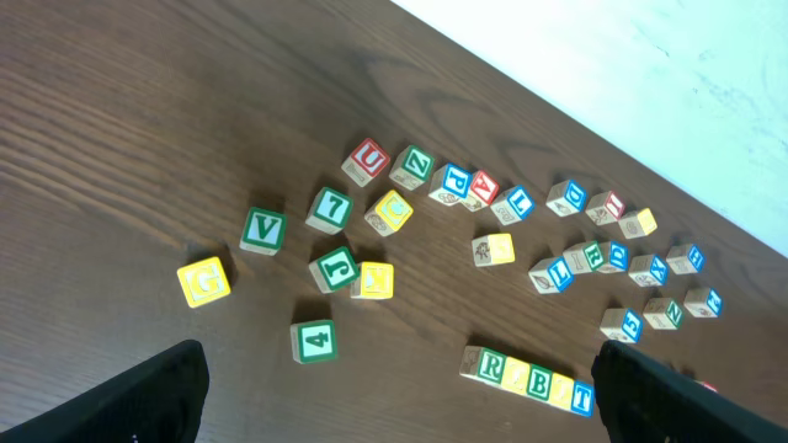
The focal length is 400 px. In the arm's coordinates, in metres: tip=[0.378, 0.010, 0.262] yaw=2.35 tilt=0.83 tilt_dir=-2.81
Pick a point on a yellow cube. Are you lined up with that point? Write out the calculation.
Yellow cube: at (201, 276)
Spot straight below the gripper: (254, 340)
Offset right in the image ≈ -0.046 m
Offset up in the image ≈ 0.046 m
Image right, in the arm's axes = (cos(yaw), sin(yaw)) = (cos(2.35), sin(2.35)) = (-0.703, 0.711)
Image up, in the arm's axes = (-sin(yaw), cos(yaw)) = (-0.711, -0.703)
Move = offset right × image right + offset up × image up = -0.046 × (-0.703, 0.711) + 0.046 × (-0.711, -0.703) = (0.000, -0.065) m
Target = tip + move = (0.378, 0.010) + (0.000, -0.065) = (0.378, -0.055) m
Distance to move = √(0.000² + (-0.065)²) = 0.065 m
Lined up (within 0.02 m)? 0.065 ≥ 0.02, so no
